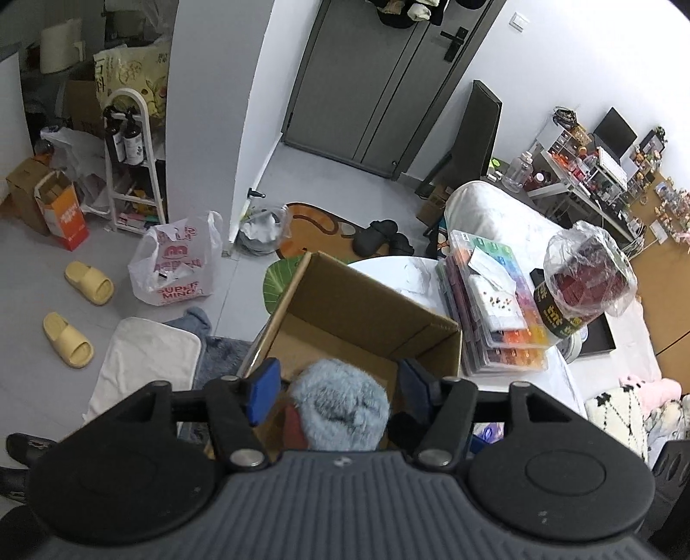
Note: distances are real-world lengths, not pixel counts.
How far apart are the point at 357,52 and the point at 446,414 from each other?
1738mm

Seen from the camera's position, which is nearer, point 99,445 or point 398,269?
point 99,445

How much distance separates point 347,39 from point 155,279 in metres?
1.405

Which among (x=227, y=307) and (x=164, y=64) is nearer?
(x=164, y=64)

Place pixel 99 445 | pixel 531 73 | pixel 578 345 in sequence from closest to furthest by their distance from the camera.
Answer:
pixel 99 445
pixel 578 345
pixel 531 73

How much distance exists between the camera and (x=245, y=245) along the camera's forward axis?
3.971ft

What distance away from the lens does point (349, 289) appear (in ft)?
0.931

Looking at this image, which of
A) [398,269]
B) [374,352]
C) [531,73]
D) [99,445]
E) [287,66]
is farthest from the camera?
[531,73]

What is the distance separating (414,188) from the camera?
1.932 metres

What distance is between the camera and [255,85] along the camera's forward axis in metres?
0.703

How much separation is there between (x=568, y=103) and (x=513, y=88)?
0.374m

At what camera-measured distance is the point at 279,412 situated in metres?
0.270

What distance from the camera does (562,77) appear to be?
1.161 m

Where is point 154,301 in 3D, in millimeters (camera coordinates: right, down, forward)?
(-608, 43, 921)

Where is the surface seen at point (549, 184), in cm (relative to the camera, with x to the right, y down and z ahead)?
(114.4, -57.2, 142.4)

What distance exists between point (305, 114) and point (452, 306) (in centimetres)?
161.9

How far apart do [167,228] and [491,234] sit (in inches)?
44.38

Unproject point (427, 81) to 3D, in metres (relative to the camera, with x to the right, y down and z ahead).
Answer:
(0.453, -1.088, 1.387)

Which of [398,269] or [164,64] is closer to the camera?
[398,269]

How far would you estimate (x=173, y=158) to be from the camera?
2.762 ft

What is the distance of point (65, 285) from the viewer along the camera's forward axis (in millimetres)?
869

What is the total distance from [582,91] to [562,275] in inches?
69.23

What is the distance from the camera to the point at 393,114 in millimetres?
1579
